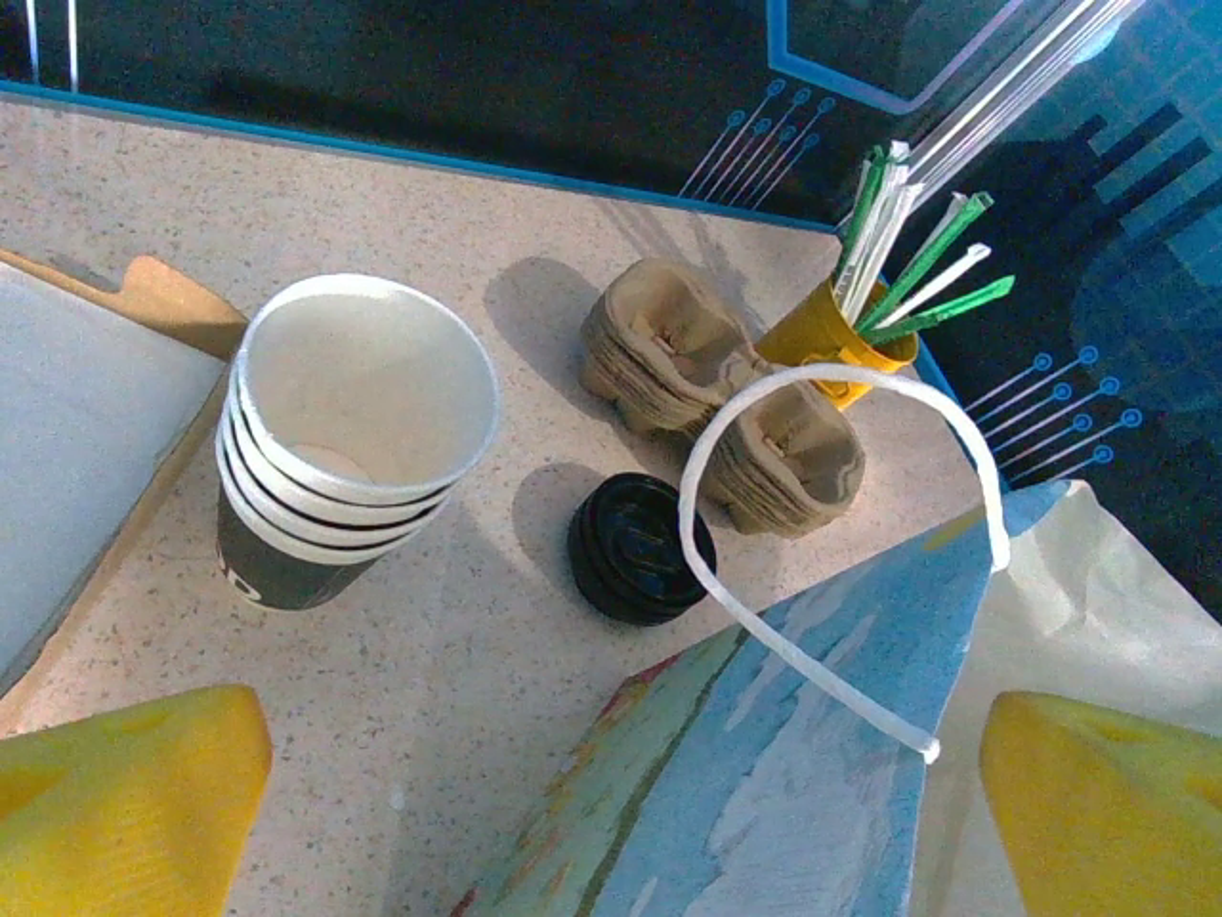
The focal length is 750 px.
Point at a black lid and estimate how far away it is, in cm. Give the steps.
Pixel: (625, 553)
Opposite edges: (610, 479), (651, 624)
Apparent span = √((651 - 610)² + (624 - 479)²) = 151 px
Actual span ≈ 8.8 cm
Depth = focal length · actual span / apparent span = 750 · 8.8 / 151 = 43.7 cm
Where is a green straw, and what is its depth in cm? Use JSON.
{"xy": [999, 287], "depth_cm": 56.3}
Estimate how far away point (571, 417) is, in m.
0.51
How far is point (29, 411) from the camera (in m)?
0.33
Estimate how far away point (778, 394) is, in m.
0.54
